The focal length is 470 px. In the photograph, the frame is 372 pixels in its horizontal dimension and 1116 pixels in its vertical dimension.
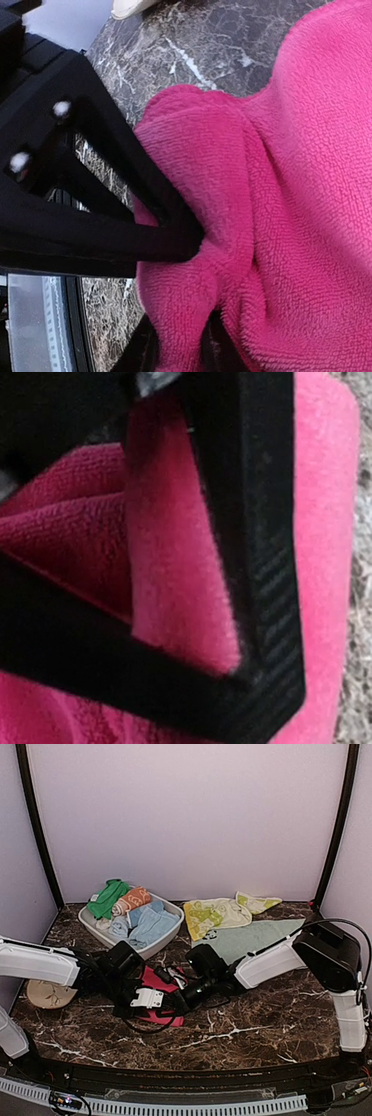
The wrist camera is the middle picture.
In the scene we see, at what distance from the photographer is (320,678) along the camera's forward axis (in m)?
0.084

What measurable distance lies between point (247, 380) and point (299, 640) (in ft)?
0.138

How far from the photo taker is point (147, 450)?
0.081 metres

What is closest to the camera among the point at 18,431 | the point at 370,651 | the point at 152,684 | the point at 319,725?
the point at 18,431

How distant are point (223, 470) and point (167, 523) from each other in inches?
0.75

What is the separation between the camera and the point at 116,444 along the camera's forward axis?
111mm

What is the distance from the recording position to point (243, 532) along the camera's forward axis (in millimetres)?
63

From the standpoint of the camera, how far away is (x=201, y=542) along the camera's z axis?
0.242ft

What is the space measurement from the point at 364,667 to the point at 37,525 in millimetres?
88

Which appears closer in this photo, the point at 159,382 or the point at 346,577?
the point at 159,382

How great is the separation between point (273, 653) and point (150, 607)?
0.073 feet

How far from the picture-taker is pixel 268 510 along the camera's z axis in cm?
6.3

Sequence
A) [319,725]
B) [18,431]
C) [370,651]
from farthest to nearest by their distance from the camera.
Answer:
[370,651]
[319,725]
[18,431]

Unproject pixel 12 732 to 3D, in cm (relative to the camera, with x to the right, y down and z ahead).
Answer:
(-5.1, 5.0, 12.3)

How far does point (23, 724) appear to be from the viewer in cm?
12.3

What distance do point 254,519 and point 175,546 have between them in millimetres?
18

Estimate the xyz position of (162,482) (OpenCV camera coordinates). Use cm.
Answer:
(-0.4, -1.3, 7.9)

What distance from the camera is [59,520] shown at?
109 mm

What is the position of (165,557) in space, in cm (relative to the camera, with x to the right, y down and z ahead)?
(-0.3, 0.0, 7.7)

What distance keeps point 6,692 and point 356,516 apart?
0.352ft

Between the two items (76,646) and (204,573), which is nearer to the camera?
(76,646)

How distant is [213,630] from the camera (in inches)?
2.83

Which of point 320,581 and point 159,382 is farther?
point 320,581
